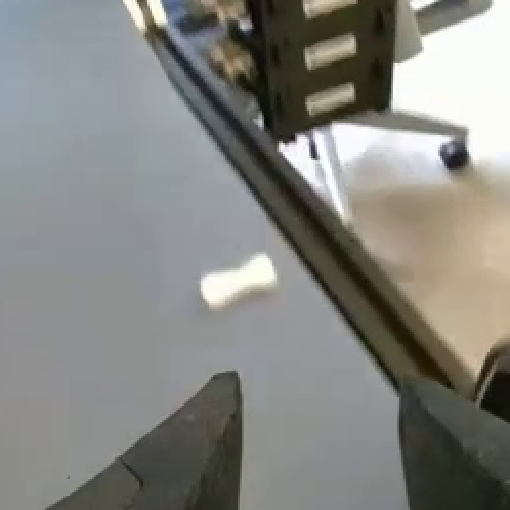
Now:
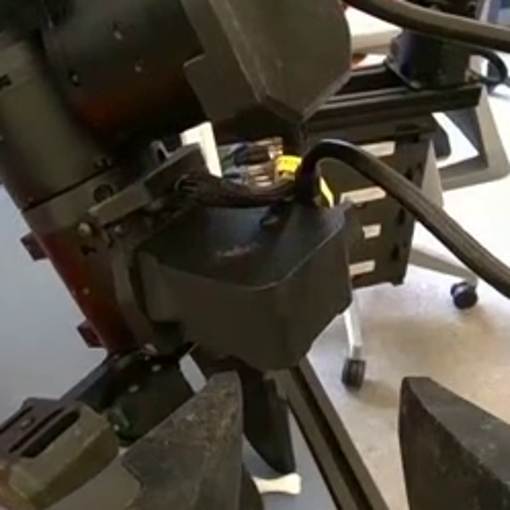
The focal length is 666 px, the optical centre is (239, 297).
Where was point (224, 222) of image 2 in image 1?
moved
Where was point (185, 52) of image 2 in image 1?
moved
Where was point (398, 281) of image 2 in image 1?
[382, 113]
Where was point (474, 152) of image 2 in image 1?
out of view
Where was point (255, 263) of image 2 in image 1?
moved
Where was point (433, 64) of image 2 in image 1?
out of view
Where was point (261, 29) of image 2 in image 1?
moved
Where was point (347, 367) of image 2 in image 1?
hidden
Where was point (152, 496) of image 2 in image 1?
on the gripper
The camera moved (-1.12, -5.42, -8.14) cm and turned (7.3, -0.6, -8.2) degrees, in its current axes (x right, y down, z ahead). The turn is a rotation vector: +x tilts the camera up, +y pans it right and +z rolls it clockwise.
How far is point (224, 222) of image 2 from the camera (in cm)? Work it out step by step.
In image 1: it moved, so can't triangulate
Depth by eye ~ 22.5 cm
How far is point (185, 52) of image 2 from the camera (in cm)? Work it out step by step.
In image 1: it moved, so can't triangulate
Depth by eye ~ 16.8 cm
